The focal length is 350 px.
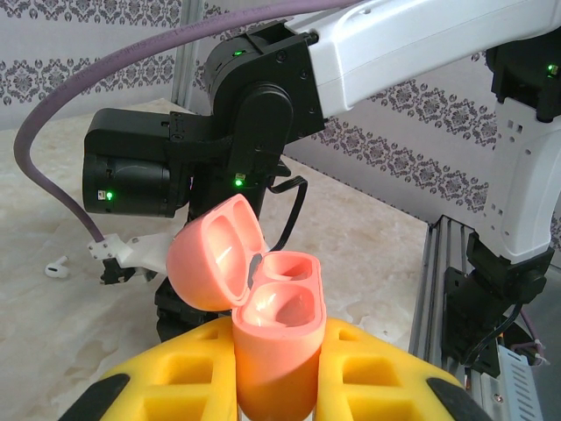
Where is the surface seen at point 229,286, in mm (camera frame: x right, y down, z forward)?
(-10, 17, 79)

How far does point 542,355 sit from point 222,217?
0.58 m

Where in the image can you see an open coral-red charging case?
(279,326)

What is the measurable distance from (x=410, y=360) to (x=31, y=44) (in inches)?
28.40

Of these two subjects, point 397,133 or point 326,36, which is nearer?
point 326,36

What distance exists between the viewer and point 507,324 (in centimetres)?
47.3

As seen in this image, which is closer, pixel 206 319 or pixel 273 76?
pixel 273 76

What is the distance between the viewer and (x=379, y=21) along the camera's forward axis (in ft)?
0.66

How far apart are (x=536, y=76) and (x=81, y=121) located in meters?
0.71

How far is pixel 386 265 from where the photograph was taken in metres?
0.55

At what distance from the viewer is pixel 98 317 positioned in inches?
13.53

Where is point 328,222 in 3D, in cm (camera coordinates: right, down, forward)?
(9.5, 1.6, 61.3)

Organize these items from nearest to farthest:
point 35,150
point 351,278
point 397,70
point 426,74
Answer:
point 397,70
point 351,278
point 35,150
point 426,74

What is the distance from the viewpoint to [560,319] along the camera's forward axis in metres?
0.57

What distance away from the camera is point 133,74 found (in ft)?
2.55

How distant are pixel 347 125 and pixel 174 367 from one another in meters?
0.78

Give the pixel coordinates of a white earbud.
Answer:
(58, 267)

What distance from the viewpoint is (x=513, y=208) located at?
1.178ft

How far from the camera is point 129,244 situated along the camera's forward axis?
1.004 feet
